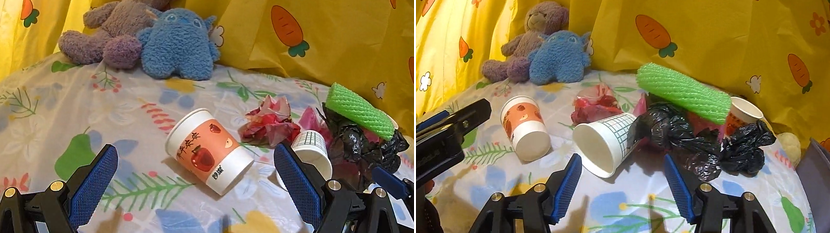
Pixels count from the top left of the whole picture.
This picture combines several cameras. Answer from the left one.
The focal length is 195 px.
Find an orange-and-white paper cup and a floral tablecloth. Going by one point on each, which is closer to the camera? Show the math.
Orange-and-white paper cup: at (209, 149), depth ≈ 18.0 cm
Floral tablecloth: at (39, 118), depth ≈ 23.0 cm
Depths: 18.0 < 23.0
Answer: orange-and-white paper cup
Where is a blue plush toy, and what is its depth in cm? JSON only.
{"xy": [177, 45], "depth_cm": 41.2}
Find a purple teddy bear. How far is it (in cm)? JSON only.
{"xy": [125, 16], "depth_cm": 48.3}
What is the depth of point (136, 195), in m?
0.17
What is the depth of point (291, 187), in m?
0.08
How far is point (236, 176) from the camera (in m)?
0.16
